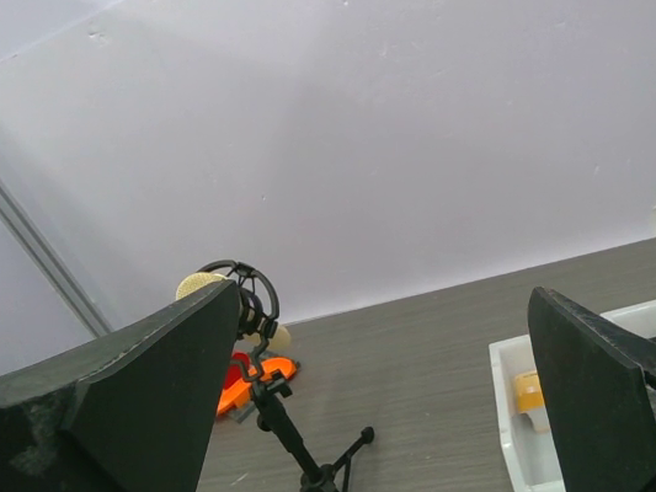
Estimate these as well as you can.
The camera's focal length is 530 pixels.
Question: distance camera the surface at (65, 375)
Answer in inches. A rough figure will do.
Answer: 3

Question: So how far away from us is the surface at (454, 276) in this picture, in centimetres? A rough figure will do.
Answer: 87

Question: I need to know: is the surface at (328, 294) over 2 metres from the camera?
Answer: nope

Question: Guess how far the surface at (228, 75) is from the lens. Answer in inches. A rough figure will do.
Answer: 32

